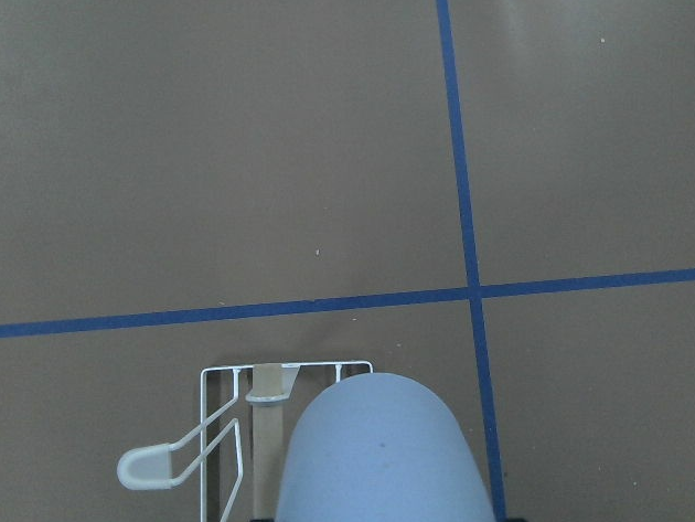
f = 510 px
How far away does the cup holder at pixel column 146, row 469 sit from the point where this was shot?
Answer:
Its depth is about 9.6 inches.
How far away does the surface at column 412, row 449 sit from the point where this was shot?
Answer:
Its depth is about 5.8 inches.
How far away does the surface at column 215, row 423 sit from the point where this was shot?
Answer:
Its depth is about 15.7 inches.
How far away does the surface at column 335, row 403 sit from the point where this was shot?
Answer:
Its depth is about 6.7 inches.
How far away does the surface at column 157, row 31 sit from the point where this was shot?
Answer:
Its depth is about 17.2 inches.
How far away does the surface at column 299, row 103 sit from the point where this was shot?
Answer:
Its depth is about 17.1 inches.
